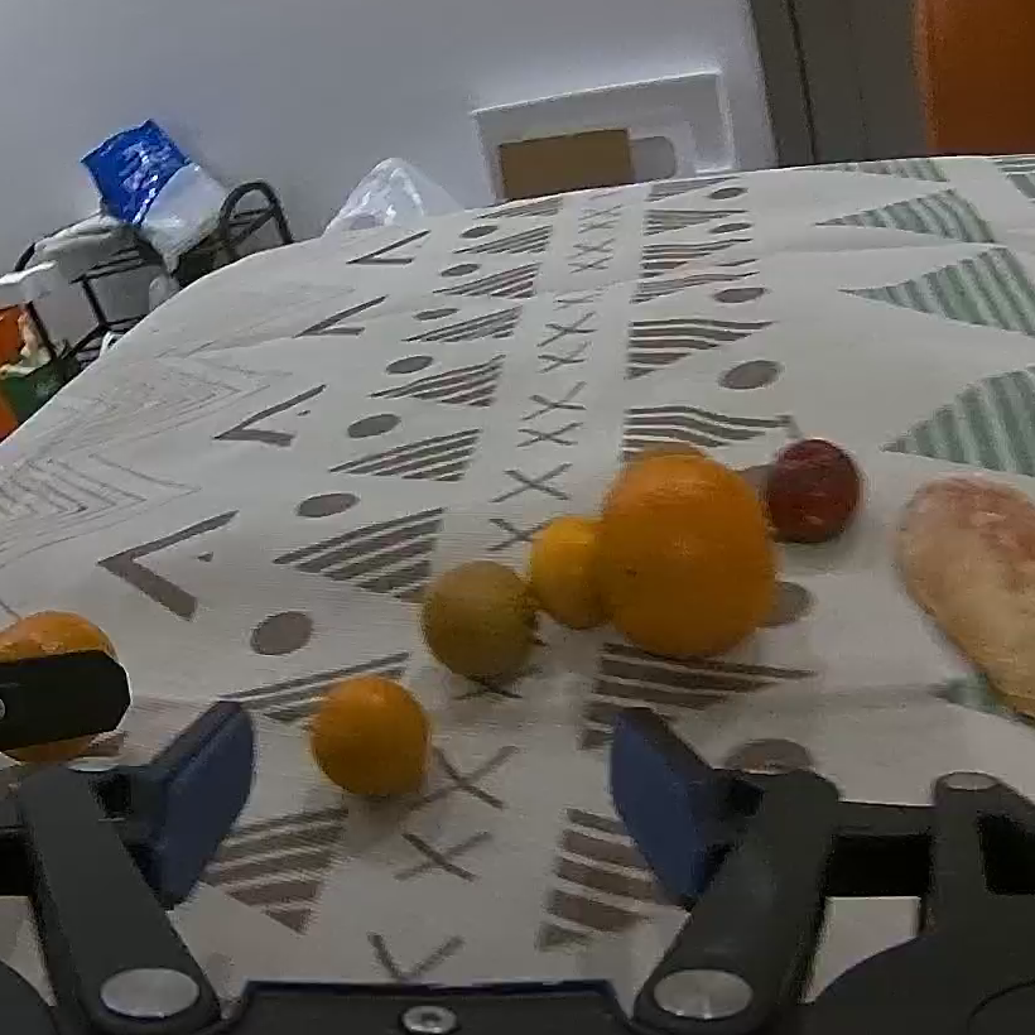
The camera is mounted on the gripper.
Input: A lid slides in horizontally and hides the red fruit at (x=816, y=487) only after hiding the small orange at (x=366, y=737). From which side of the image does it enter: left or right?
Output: Left
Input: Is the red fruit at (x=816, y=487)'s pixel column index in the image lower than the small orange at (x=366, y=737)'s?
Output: No
